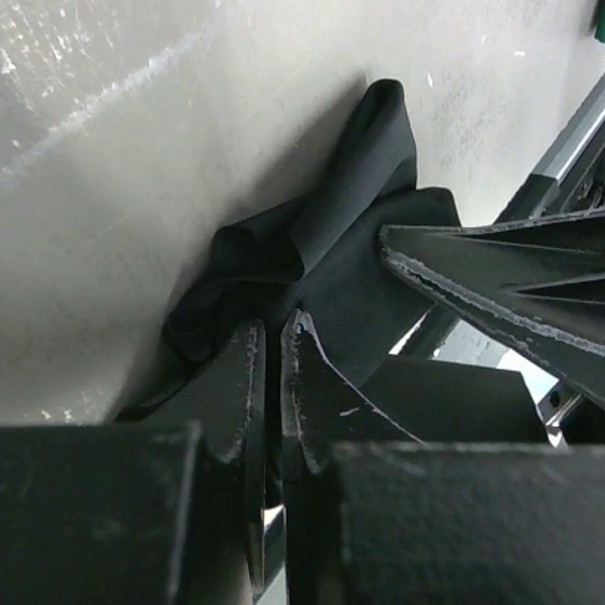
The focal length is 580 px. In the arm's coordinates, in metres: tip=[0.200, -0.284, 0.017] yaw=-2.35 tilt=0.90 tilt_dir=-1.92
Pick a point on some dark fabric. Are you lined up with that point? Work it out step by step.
Dark fabric: pixel (303, 254)
Where the gripper would land if lowered straight down: (244, 310)
Error right in the picture ≈ 0.000 m
Error up in the picture ≈ 0.025 m
Picture right, in the arm's axes = (cos(yaw), sin(yaw)) = (cos(-2.35), sin(-2.35)) = (-0.703, -0.711)
Picture up, in the arm's axes = (-sin(yaw), cos(yaw)) = (0.711, -0.703)
Move = error right × picture right + error up × picture up = 0.000 × (-0.703, -0.711) + 0.025 × (0.711, -0.703) = (0.018, -0.018) m
Goal = tip + move = (0.200, -0.284) + (0.018, -0.018) = (0.218, -0.302) m
Length of the move = √(0.018² + (-0.018)²) = 0.025 m
Lined up (within 0.02 m)? 0.025 ≥ 0.02, so no
